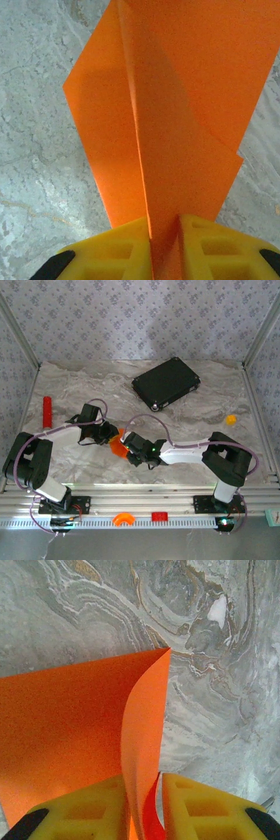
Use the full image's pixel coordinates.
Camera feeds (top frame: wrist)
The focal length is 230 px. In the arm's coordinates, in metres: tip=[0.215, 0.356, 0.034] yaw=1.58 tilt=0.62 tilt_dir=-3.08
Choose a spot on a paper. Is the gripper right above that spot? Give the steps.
Paper: at (175, 105)
Spot straight below the gripper: (167, 226)
Offset right in the picture ≈ 0.005 m
Offset up in the picture ≈ 0.055 m
Picture right, in the arm's axes = (cos(yaw), sin(yaw)) = (cos(1.58), sin(1.58)) = (-0.009, 1.000)
Picture up, in the arm's axes = (-sin(yaw), cos(yaw)) = (-1.000, -0.009)
Move = offset right × picture right + offset up × picture up = 0.005 × (-0.009, 1.000) + 0.055 × (-1.000, -0.009) = (-0.055, 0.005) m
Target = tip + move = (0.215, 0.356) + (-0.055, 0.005) = (0.160, 0.361) m
Length of the move = √((-0.055)² + 0.005²) = 0.055 m
Lined up (within 0.02 m)? 0.055 ≥ 0.02, so no
